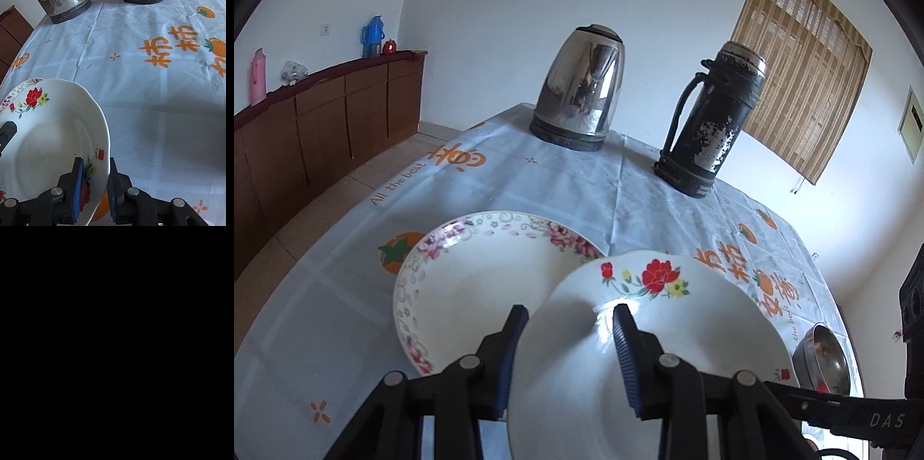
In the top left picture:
Does the gap between the lens and the bench at (x=140, y=106) exceed 50 cm? (yes/no) no
Please tell me the depth of the surface at (x=216, y=77) as seen from the camera. No need to be exact. Reply in plain English. Roughly 20 cm from the viewpoint.
Is it the case that the surface at (x=123, y=7) lies farther from the camera than the surface at (x=17, y=204)? (yes/no) yes
Are the camera and the surface at (x=91, y=186) separated by more than 20 cm? (yes/no) no
